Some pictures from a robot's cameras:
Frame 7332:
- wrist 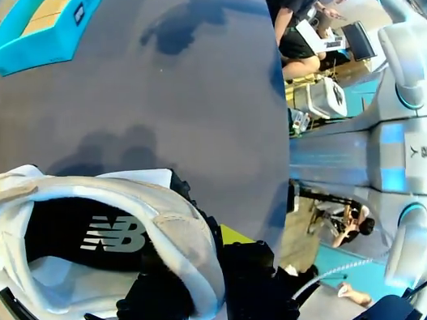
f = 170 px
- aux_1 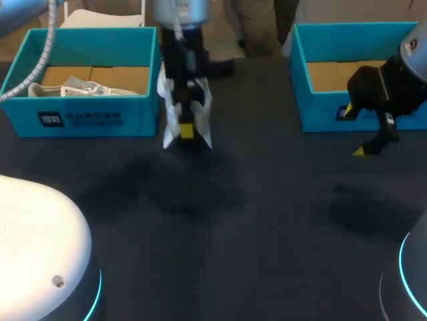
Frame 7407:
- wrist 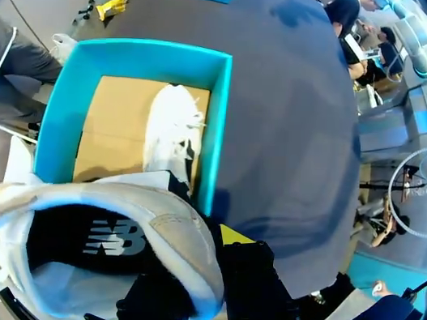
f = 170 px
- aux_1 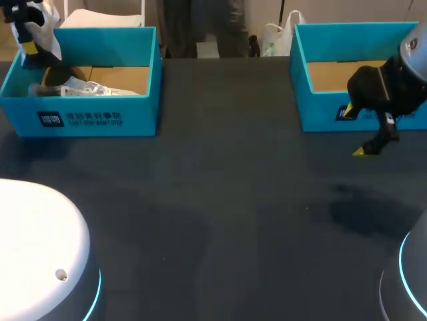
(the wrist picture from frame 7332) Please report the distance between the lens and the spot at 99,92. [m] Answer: 0.295 m
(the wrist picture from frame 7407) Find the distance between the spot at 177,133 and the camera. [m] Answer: 0.276 m
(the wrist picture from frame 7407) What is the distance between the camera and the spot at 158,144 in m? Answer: 0.260 m
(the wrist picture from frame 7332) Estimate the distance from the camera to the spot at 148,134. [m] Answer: 0.346 m
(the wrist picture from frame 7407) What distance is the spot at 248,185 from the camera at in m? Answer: 0.390 m
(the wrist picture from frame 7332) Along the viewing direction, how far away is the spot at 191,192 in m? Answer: 0.385 m
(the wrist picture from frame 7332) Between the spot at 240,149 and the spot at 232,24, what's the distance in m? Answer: 0.428 m
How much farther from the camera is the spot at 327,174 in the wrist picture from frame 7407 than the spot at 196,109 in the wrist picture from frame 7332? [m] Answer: 0.067 m
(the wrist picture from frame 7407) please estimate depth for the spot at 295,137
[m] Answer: 0.432 m
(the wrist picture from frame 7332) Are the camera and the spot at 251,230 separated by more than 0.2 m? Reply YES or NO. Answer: YES
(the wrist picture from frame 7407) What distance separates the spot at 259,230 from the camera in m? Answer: 0.390 m
